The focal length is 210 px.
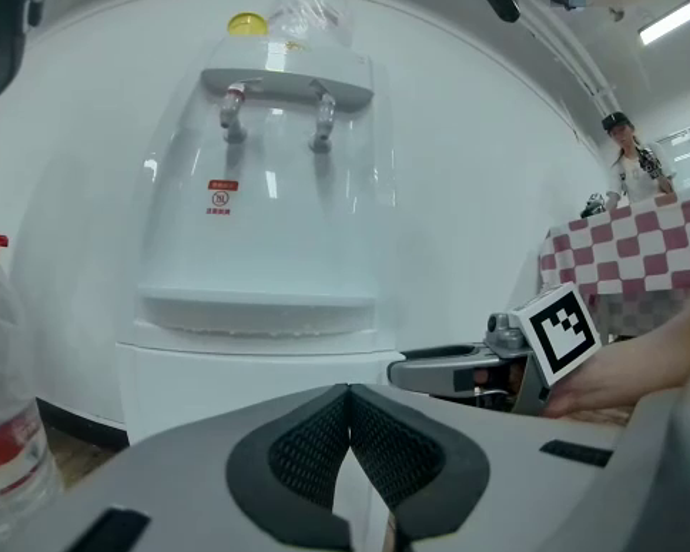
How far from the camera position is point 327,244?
24.3cm

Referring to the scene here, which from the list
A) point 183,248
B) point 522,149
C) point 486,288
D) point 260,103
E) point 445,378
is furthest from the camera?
point 522,149

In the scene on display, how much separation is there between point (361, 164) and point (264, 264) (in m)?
0.171

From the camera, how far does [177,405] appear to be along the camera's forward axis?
17.5cm

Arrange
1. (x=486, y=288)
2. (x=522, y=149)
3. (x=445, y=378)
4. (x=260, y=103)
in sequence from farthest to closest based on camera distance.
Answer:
(x=522, y=149), (x=486, y=288), (x=260, y=103), (x=445, y=378)

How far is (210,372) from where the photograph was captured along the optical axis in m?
0.176

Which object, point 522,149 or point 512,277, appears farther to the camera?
point 522,149

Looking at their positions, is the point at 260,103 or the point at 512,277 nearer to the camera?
the point at 260,103

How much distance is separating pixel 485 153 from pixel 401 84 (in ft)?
1.400

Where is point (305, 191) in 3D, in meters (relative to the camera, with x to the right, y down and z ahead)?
(-0.046, -0.100, 0.245)

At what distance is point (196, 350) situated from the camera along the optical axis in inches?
6.58

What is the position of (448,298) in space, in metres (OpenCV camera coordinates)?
(0.298, 0.065, 0.583)

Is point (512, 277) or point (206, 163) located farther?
point (512, 277)

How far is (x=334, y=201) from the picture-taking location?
252 millimetres

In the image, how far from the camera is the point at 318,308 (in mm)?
185

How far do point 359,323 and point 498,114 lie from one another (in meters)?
1.300

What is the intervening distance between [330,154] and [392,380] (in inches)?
10.85

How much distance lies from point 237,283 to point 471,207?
0.733m

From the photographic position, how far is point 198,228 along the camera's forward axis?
0.677ft

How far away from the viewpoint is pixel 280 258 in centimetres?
22.8

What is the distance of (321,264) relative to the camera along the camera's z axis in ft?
0.781

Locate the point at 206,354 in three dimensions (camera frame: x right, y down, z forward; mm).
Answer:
(-130, 73, 174)

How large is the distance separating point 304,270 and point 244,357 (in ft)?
0.354
